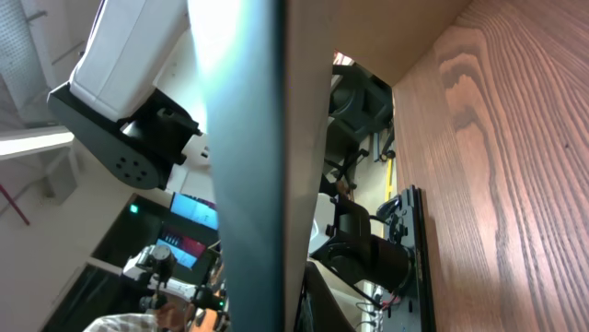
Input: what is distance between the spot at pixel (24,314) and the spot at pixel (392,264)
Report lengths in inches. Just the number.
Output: 157.1
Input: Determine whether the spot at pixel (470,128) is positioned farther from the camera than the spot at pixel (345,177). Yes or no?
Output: No.
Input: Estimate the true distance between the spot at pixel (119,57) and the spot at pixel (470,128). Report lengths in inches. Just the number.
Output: 18.5
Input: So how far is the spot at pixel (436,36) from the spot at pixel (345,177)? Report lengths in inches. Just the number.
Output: 84.6
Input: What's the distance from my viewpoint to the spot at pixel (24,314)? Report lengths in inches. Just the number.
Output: 115.3
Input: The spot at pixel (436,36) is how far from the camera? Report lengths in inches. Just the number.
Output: 26.8
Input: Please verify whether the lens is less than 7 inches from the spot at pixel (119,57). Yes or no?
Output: No.
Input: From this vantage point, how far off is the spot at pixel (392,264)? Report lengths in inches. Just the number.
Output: 15.4
